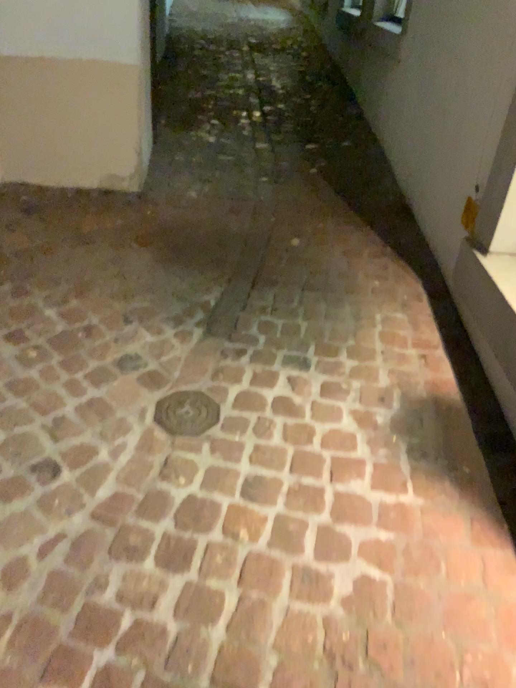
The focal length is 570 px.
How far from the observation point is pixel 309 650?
118 centimetres

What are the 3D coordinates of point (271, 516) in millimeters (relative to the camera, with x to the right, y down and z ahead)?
(36, 445, 1423)

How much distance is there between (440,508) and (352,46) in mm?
4119

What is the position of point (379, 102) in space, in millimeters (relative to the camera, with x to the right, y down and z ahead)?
(807, -1552, 3795)

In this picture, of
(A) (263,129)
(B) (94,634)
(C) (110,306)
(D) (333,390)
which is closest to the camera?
(B) (94,634)

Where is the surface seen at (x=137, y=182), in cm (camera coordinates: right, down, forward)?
(-59, -76, 284)

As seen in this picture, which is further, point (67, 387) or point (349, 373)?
point (349, 373)

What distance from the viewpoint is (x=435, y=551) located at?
1.37 metres

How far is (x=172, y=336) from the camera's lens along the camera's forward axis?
2.01 meters

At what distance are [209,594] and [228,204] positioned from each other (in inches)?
82.4

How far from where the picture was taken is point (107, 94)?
258cm

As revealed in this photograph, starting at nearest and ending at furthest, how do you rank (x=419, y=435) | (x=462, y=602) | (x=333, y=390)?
(x=462, y=602), (x=419, y=435), (x=333, y=390)

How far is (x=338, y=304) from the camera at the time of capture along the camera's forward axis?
224 centimetres

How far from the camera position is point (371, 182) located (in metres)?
3.30

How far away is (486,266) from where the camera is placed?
6.33 ft

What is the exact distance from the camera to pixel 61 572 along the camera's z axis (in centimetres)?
127

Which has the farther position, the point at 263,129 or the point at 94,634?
the point at 263,129

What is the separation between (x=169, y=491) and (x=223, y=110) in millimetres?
3514

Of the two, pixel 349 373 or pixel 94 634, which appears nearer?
pixel 94 634

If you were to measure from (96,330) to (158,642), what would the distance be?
1.08 metres

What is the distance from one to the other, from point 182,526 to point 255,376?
0.61 m

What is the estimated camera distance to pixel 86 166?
272cm

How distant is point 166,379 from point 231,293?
57 centimetres
